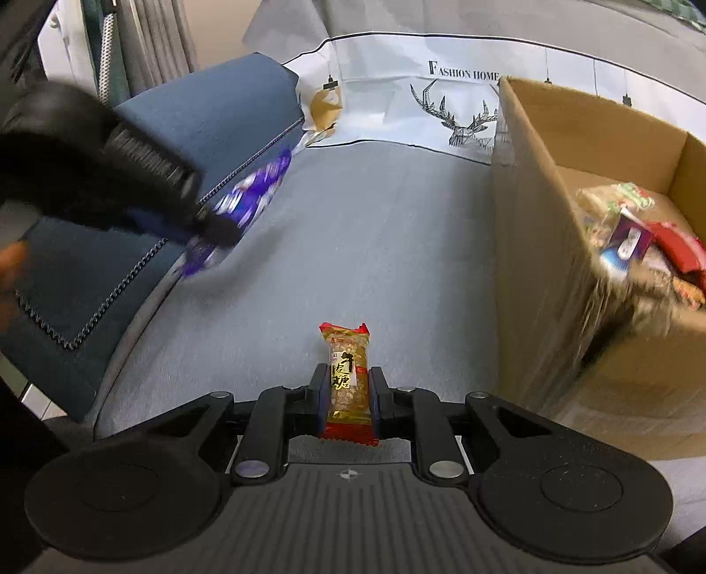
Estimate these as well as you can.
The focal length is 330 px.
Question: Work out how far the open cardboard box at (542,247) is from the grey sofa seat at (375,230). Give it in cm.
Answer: 18.7

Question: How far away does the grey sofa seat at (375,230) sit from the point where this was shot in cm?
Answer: 30.6

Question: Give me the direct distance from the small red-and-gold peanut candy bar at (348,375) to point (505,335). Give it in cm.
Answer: 11.9

